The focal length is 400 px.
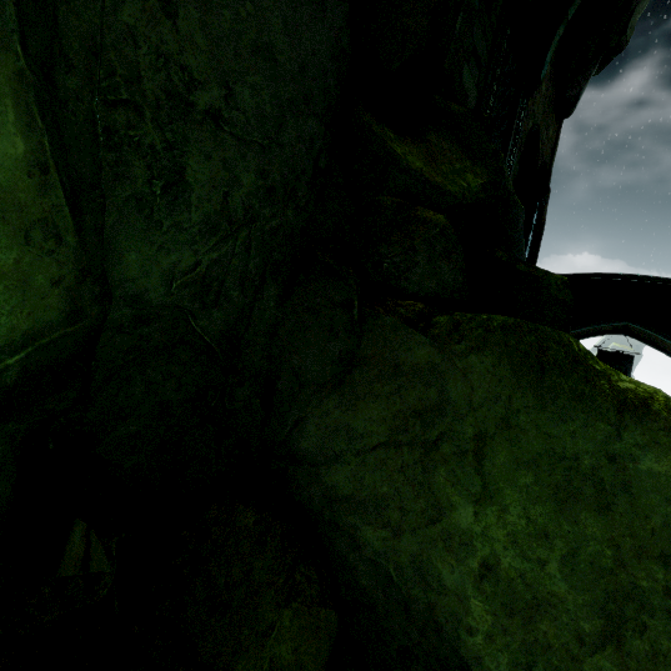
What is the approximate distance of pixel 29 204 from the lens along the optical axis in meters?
1.52

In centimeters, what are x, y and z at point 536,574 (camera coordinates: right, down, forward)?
(128, 152, 272)

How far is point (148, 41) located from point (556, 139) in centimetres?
2270

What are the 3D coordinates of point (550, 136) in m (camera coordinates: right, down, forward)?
(10.04, -9.37, 19.00)

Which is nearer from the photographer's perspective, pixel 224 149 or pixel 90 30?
pixel 90 30

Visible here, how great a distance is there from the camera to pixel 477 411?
3134 millimetres

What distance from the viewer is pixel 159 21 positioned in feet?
7.82

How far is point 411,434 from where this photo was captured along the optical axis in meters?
3.14

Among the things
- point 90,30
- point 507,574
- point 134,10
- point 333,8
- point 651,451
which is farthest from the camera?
point 333,8

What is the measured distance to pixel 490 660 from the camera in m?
2.55

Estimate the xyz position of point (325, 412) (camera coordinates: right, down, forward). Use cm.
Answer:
(-9, 64, 335)

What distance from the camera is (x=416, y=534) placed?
287 centimetres

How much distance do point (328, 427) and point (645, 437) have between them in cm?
235

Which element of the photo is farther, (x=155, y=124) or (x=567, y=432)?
(x=567, y=432)

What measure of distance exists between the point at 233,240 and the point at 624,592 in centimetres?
361

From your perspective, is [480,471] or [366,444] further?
[366,444]

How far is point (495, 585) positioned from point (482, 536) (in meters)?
0.28

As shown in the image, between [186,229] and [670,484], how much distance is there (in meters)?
3.89

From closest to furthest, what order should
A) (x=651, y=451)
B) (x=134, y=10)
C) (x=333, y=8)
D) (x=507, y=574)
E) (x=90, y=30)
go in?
1. (x=90, y=30)
2. (x=134, y=10)
3. (x=507, y=574)
4. (x=651, y=451)
5. (x=333, y=8)

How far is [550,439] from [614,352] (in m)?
23.1

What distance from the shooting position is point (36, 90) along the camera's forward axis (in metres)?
1.47

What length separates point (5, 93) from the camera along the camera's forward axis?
133 centimetres

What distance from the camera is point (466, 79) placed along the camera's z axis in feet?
29.8
